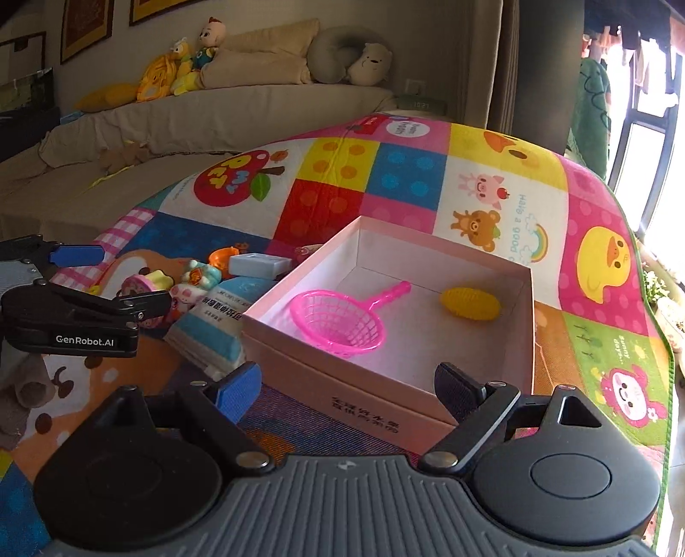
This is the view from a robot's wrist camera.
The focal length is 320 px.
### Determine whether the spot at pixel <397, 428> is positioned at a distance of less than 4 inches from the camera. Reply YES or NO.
NO

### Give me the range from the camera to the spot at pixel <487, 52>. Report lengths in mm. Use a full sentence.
The distance between the lens and the spot at pixel <487, 52> is 516 millimeters.

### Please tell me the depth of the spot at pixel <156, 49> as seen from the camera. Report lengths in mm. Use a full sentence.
From the lens, the spot at pixel <156, 49> is about 1066 millimeters away.

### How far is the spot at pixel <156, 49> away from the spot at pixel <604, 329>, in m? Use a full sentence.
The straight-line distance between the spot at pixel <156, 49> and the spot at pixel <604, 329> is 2.01 meters.

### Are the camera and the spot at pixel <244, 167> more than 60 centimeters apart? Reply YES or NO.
NO

